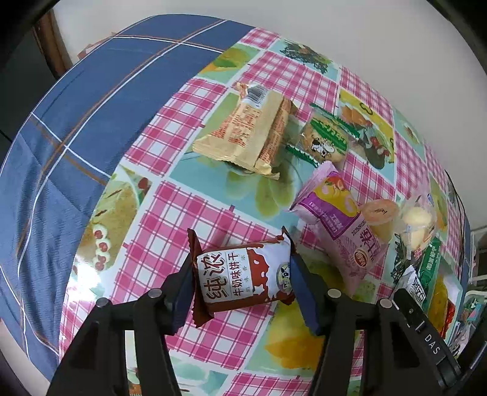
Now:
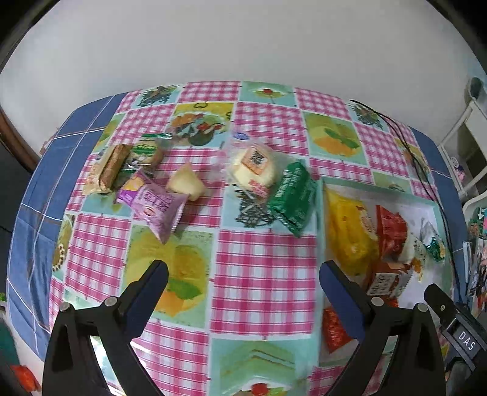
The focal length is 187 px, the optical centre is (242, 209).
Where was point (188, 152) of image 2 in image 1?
[365, 170]
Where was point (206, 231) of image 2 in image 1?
[372, 282]
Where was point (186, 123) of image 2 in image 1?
[358, 124]
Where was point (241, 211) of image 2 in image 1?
[395, 266]
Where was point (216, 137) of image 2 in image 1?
[386, 165]
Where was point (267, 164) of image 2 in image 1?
[431, 235]
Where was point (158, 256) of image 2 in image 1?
hidden
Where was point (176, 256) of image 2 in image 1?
hidden
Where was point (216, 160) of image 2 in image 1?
[387, 198]
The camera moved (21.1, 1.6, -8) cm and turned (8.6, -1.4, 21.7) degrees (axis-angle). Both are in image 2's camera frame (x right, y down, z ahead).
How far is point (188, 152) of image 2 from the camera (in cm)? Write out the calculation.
In image 1: (365, 170)
Lens distortion: too large to triangulate
Depth by eye: about 26.9 cm
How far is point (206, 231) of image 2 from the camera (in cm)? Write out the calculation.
In image 1: (372, 282)
Lens distortion: too large to triangulate
Depth by eye: about 22.2 cm
